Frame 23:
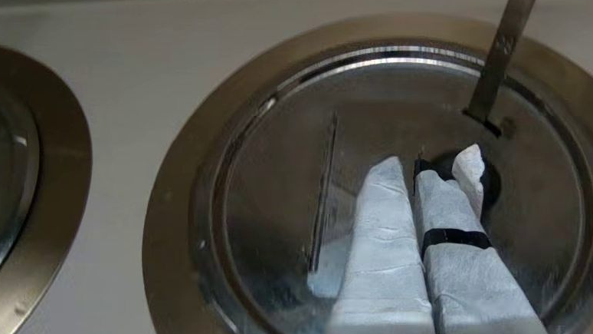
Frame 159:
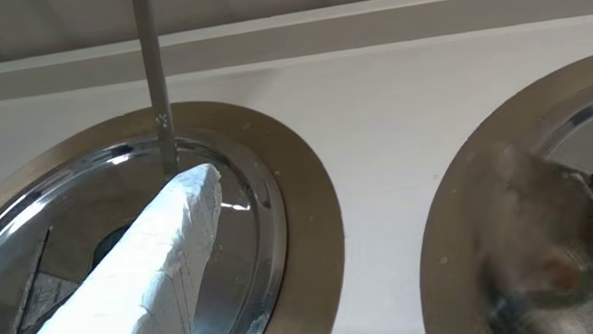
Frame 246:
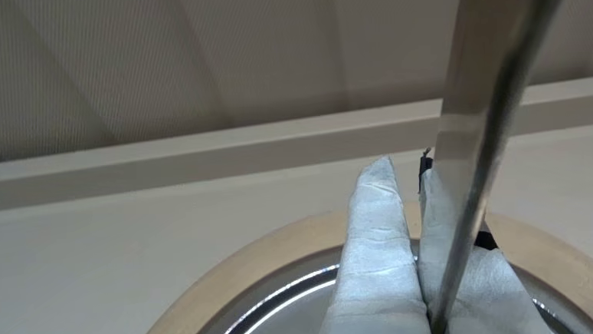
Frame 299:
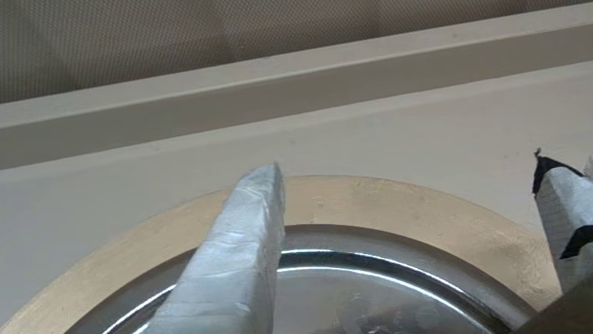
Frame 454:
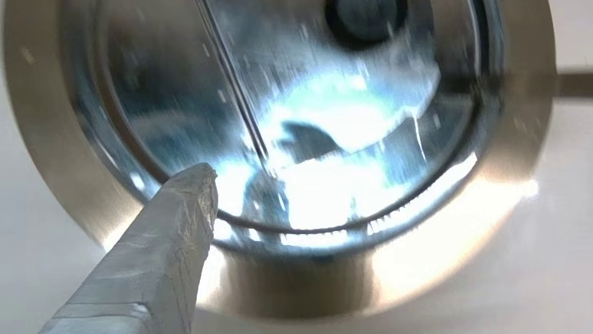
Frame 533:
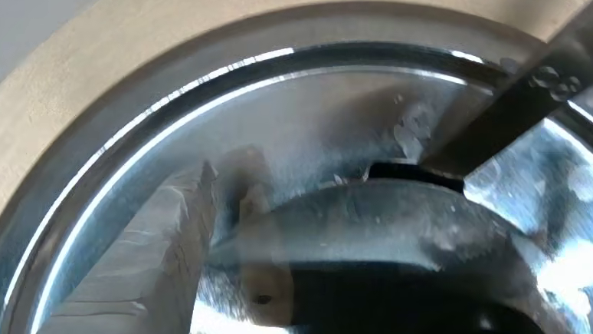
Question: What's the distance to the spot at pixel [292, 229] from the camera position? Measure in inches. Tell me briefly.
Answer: Roughly 4.9 in from the viewpoint.

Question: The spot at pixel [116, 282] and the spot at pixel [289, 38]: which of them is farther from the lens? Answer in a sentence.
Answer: It would be the spot at pixel [289, 38].

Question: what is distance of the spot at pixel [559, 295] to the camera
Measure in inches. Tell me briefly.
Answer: Approximately 4.5 in.

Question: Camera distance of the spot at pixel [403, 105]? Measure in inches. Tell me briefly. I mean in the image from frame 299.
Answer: About 10.3 in.

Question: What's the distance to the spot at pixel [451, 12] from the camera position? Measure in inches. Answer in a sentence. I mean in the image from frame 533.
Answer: Its depth is about 5.8 in.

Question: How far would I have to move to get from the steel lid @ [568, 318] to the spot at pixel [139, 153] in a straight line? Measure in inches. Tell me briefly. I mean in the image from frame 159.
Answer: About 12.3 in.

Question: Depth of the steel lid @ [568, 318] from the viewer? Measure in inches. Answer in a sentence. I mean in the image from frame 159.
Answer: That's 7.7 in.

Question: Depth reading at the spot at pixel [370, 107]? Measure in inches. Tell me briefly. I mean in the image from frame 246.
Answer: About 13.2 in from the camera.

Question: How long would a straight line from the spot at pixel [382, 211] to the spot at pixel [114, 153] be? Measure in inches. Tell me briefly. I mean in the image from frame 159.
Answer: Roughly 8.6 in.

